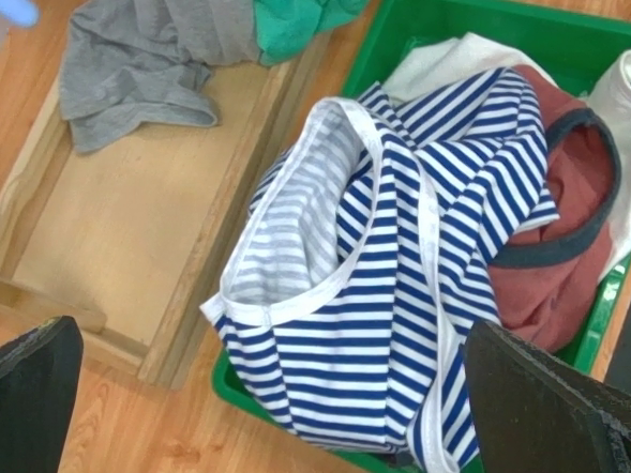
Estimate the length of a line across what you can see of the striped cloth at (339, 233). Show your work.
Physical size ≈ 15.4 cm
Endpoints: (251, 204), (488, 282)
Size in the image = √((488 - 251)² + (282 - 204)²) = 250 px
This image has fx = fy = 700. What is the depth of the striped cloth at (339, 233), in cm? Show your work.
Depth = focal length · physical size / size in the image = 700 · 15.4 / 250 = 43.1 cm
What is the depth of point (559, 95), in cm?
49.5
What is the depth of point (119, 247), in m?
0.666
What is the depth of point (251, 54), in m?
0.619
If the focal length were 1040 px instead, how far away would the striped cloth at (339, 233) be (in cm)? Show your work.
Depth = focal length · physical size / size in the image = 1040 · 15.4 / 250 = 64.1 cm
